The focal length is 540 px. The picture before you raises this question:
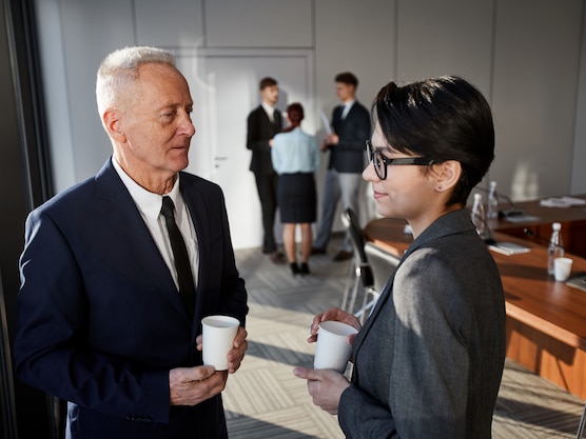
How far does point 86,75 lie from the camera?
19.4 ft

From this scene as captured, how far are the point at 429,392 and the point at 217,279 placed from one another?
0.86 m

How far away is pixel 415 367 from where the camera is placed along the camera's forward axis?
1.02m

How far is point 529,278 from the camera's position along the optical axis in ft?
10.2

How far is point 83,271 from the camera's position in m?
1.41

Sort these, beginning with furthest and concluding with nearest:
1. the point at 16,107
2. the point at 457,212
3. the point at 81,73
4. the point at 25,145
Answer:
the point at 81,73, the point at 25,145, the point at 16,107, the point at 457,212

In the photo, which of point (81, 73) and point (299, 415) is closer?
point (299, 415)

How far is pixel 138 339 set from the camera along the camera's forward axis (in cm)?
147

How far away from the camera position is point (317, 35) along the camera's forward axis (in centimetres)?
669

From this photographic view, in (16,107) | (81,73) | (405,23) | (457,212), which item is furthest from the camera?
(405,23)

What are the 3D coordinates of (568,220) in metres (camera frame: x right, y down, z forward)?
(2.34, 0.01, 4.60)

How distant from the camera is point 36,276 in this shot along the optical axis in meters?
1.35

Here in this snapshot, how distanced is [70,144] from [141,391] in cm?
524

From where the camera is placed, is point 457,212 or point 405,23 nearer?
point 457,212

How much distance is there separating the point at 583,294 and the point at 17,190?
2780mm

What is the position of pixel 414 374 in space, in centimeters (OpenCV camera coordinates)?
(23, 29, 102)

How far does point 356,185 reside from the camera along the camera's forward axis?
6203mm

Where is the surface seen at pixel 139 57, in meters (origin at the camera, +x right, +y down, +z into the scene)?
(-0.41, -0.44, 1.46)

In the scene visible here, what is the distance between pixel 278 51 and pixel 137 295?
560 centimetres

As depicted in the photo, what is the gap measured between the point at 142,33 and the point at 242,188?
2.09 meters

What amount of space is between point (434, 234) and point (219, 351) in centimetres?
64

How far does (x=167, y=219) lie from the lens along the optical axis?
1.60m

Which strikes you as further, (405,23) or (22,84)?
(405,23)
